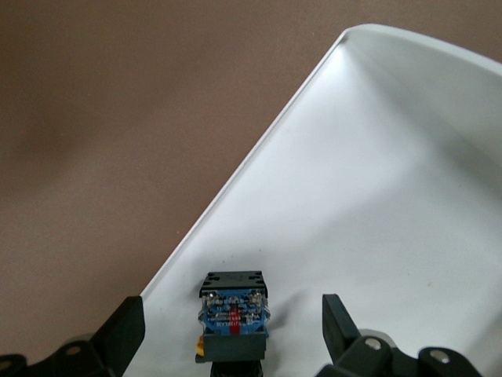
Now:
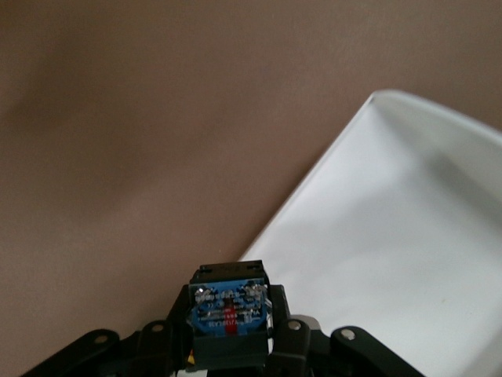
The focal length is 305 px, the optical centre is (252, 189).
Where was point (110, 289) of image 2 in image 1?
[51, 277]
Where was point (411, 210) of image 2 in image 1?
[392, 177]
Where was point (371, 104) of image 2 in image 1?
[343, 45]
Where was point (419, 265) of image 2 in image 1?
[401, 243]
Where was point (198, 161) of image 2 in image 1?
[150, 128]
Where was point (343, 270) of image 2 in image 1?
[310, 249]
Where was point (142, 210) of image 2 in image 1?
[86, 185]
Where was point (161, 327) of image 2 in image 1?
on the gripper
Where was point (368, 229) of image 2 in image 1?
[340, 199]
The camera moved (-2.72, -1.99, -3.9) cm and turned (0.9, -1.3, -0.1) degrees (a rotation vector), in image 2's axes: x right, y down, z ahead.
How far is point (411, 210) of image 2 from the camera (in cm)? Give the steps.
In image 1: (392, 177)
Lens distortion: small
With the camera's turn undone = (392, 177) rotated by (-0.9, 1.3, 0.1) degrees = (400, 182)
Disparity in y = 182 − 210 = -28 px
Pixels from centre = 182 − 189 = -7 px
Depth = (focal length × move down − pixels from centre × move ahead) / disparity = (305 × (-1.99) − (-7) × (-3.9)) / (-28) = (-606.95 − 27.3) / (-28) = -634.25 / (-28) = 22.7 cm
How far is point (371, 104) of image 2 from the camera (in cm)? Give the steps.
In image 1: (343, 45)
Lens distortion: small
With the camera's turn undone = (343, 45) rotated by (-0.9, 1.3, 0.1) degrees = (350, 50)
Disparity in y = 50 − 104 = -54 px
Pixels from centre = 50 − 189 = -139 px
Depth = (focal length × move down − pixels from centre × move ahead) / disparity = (305 × (-1.99) − (-139) × (-3.9)) / (-54) = (-606.95 − 542.1) / (-54) = -1149.05 / (-54) = 21.3 cm
